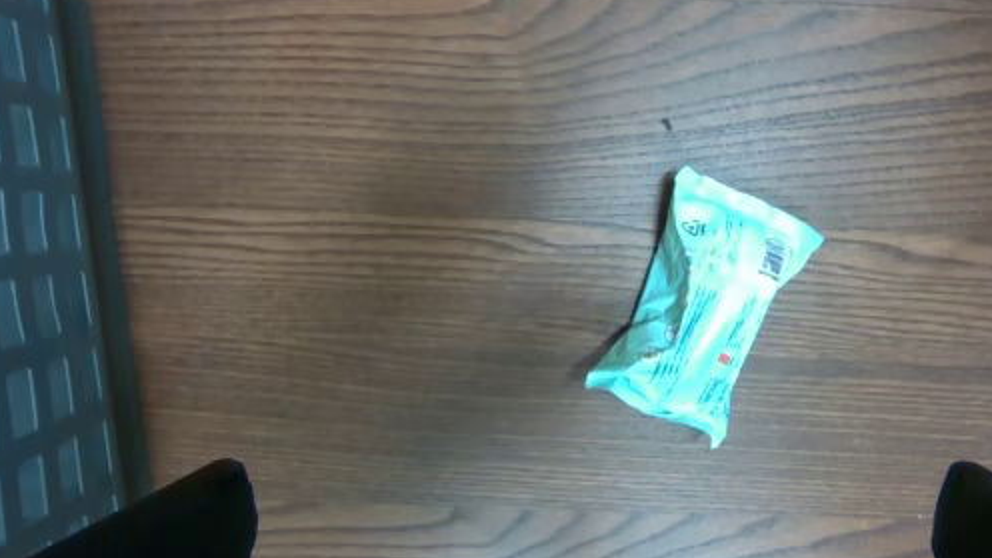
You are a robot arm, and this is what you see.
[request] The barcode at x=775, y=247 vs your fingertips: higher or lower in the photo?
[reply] higher
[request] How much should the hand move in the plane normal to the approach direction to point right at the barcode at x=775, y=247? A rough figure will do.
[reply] right: 0.10 m; down: 0.06 m
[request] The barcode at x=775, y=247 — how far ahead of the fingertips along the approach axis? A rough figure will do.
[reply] 0.23 m
